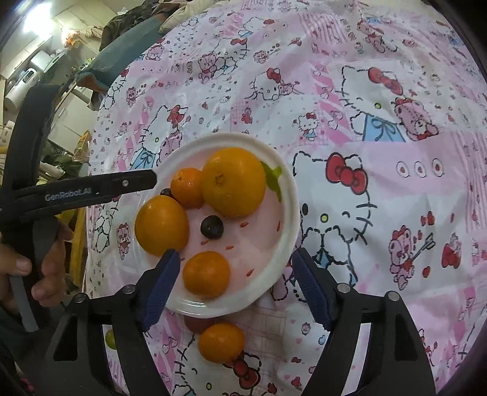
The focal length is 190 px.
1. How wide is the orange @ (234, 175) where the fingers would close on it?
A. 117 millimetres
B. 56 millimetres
B. 56 millimetres
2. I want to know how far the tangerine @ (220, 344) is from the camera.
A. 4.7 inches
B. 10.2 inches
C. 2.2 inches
A. 4.7 inches
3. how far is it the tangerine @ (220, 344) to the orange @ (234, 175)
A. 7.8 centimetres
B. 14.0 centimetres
B. 14.0 centimetres
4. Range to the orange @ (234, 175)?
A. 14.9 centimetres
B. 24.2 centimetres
A. 14.9 centimetres
